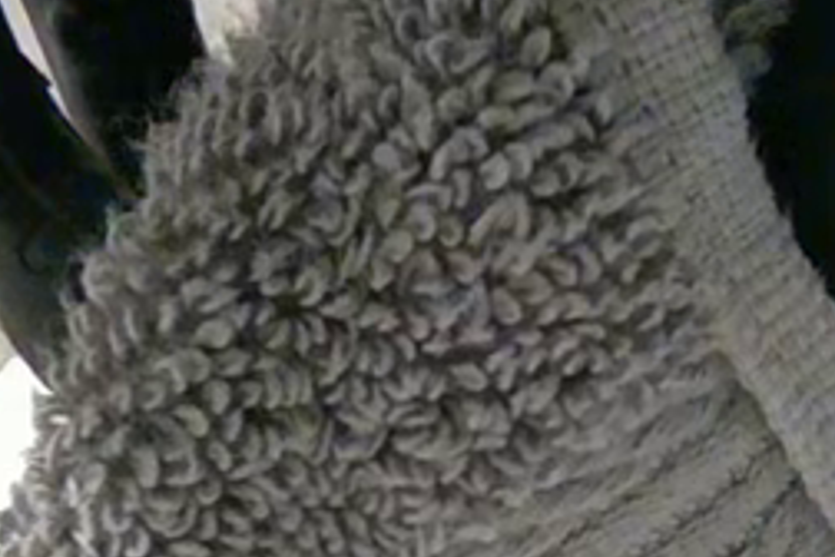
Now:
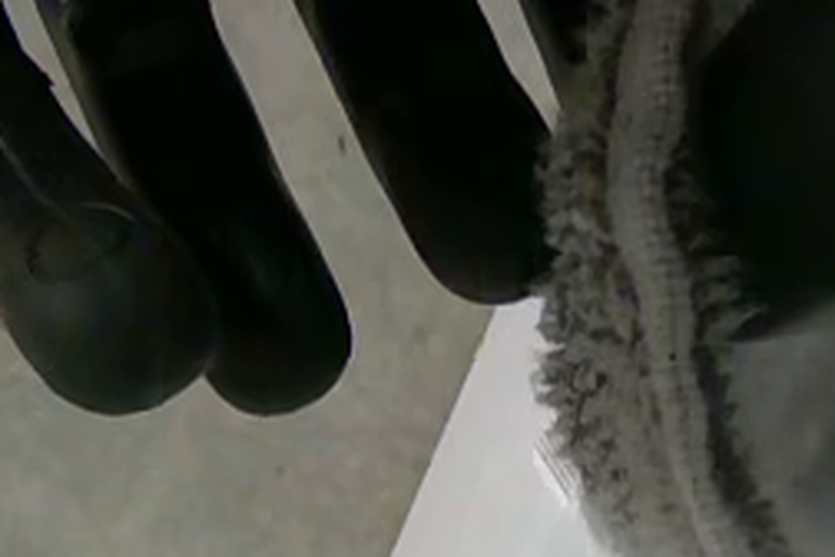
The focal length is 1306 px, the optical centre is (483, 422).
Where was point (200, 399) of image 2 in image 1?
out of view
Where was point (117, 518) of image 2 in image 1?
out of view
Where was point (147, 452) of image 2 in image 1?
out of view
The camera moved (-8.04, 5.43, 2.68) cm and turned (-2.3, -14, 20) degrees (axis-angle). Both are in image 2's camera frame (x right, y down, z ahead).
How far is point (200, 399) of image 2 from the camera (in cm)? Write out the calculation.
In image 1: out of view, so can't triangulate
Depth by eye ≈ 61.4 cm
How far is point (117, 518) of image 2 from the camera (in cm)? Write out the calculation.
In image 1: out of view, so can't triangulate
Depth by eye ≈ 61.2 cm
